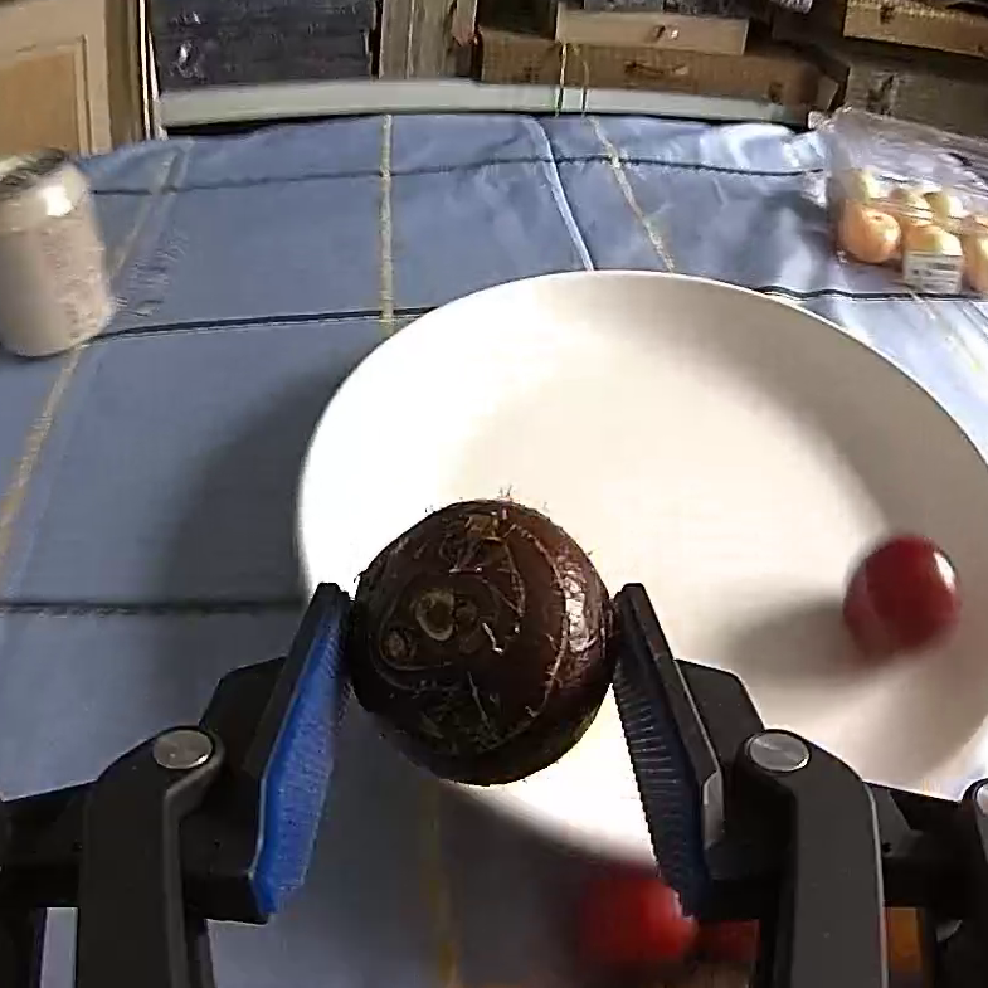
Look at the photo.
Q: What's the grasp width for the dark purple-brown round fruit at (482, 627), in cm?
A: 4 cm
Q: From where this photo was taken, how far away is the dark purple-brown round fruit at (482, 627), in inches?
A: 4 in
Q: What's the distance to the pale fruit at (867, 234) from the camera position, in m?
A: 0.43 m
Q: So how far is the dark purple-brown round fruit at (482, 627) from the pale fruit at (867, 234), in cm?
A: 43 cm
